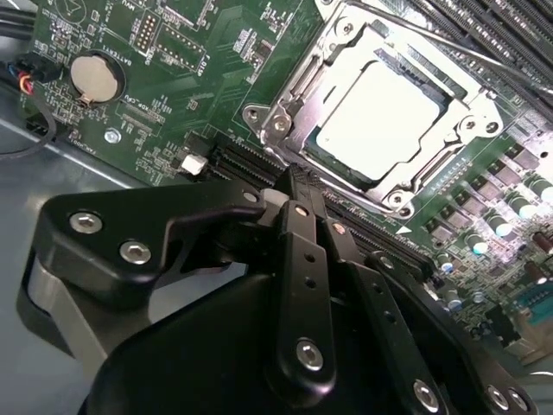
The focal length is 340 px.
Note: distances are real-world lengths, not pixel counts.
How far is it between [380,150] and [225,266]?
9.1 cm

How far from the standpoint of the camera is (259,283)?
0.09 m

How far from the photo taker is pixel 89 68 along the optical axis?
144 mm

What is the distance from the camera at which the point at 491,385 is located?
3.14 inches

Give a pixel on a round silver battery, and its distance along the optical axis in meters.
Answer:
(92, 78), 0.146 meters

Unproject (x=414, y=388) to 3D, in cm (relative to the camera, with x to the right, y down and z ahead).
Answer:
(2.7, 3.5, 6.5)

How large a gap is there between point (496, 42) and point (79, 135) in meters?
0.19

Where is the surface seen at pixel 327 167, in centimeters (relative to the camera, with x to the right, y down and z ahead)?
(2.6, -1.9, 17.1)

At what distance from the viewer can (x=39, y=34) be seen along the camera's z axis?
143 millimetres

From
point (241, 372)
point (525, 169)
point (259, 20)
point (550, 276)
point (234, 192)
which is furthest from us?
point (550, 276)

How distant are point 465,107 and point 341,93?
53 millimetres

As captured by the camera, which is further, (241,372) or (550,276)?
(550,276)

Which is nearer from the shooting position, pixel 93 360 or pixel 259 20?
pixel 93 360

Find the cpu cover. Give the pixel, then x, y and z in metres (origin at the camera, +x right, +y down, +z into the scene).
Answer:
[289, 107], at (0.007, -0.043, 0.150)

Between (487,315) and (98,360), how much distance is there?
0.767ft

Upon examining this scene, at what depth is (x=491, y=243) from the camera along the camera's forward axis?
0.19 metres

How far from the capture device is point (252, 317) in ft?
0.24

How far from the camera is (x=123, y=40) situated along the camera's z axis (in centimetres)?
14.3

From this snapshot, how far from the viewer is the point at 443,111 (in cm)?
14.6
